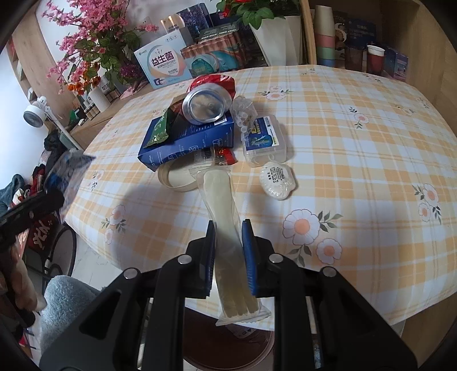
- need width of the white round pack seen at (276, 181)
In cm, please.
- Approx. 4.5 centimeters
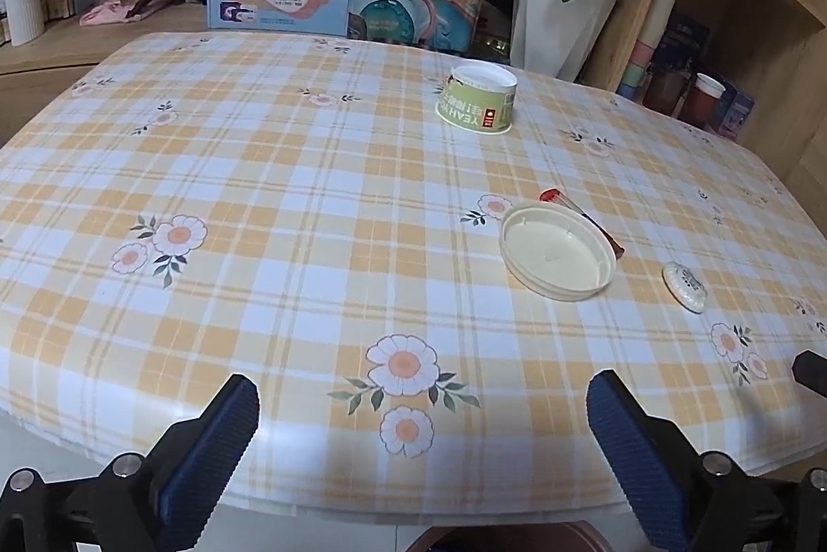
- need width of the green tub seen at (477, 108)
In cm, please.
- Approx. 7.6 centimeters
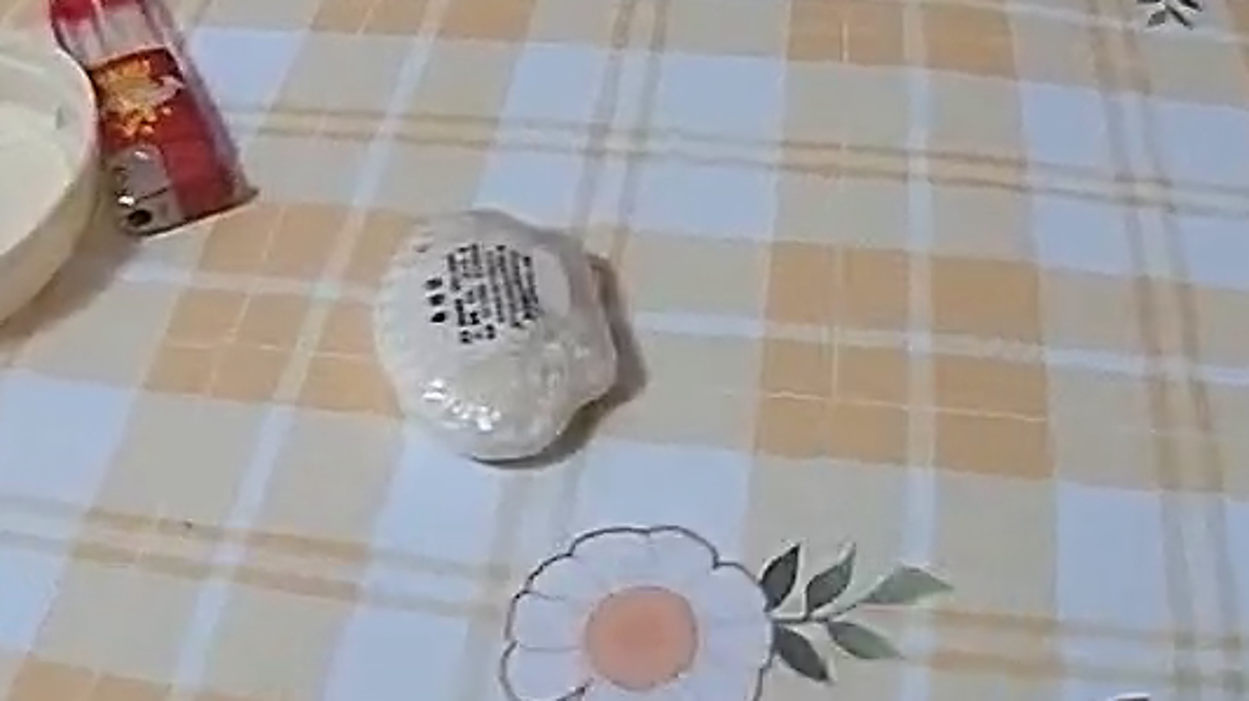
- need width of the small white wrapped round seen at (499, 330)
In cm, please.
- Approx. 4.0 centimeters
